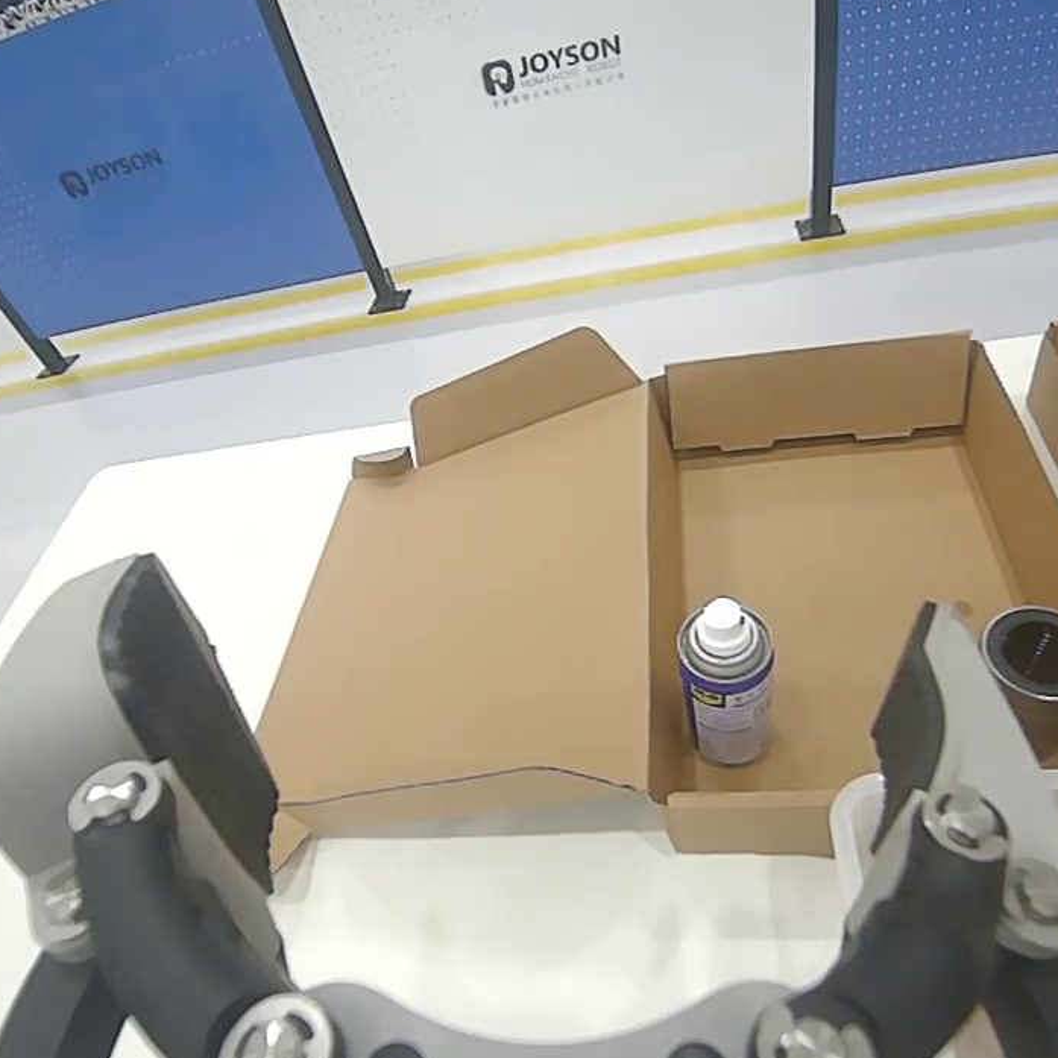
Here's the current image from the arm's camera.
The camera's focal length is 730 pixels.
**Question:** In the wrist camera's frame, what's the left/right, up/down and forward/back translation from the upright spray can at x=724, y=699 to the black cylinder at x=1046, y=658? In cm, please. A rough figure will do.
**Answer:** Right by 15 centimetres, then up by 2 centimetres, then back by 0 centimetres.

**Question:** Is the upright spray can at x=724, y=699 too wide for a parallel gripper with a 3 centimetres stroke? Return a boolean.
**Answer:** True

